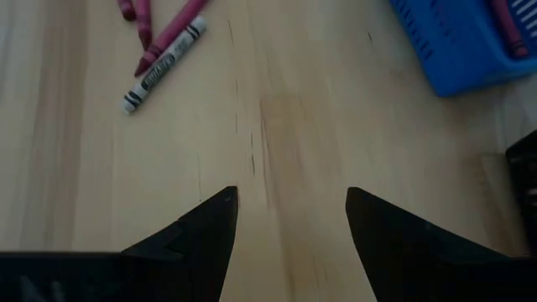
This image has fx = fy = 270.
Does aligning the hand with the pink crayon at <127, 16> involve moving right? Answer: no
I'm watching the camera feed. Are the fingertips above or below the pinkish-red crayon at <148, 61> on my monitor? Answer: below
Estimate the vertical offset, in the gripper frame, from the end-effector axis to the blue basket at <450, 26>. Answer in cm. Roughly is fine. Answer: up 7 centimetres
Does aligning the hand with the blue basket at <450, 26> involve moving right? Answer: yes
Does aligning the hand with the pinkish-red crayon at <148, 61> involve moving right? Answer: no
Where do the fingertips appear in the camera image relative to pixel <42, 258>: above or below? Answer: above
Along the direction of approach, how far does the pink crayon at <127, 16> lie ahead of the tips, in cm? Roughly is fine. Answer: 11 centimetres
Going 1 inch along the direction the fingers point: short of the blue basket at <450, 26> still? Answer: yes
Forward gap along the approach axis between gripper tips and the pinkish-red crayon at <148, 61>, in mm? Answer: 86 millimetres
